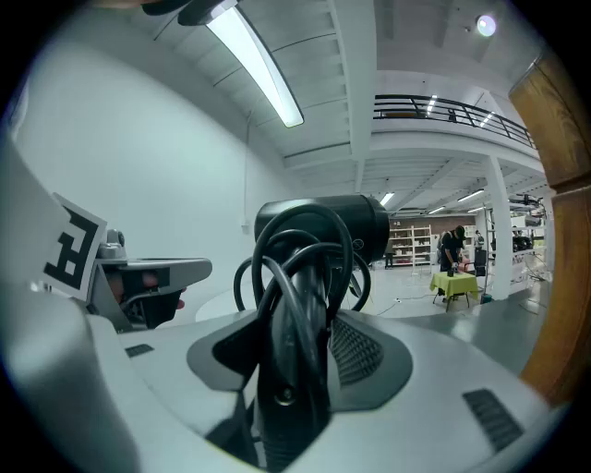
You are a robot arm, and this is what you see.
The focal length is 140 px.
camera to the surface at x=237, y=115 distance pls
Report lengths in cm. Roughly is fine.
That's 109 centimetres.

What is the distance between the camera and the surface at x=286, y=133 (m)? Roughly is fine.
1.56 metres.

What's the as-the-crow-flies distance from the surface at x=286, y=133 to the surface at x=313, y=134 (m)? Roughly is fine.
Around 0.36 metres, point to point.

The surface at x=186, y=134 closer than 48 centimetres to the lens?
No

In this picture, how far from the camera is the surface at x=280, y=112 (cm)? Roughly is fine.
The depth is 93 centimetres.

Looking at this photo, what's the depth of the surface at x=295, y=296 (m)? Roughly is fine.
0.09 metres or so.

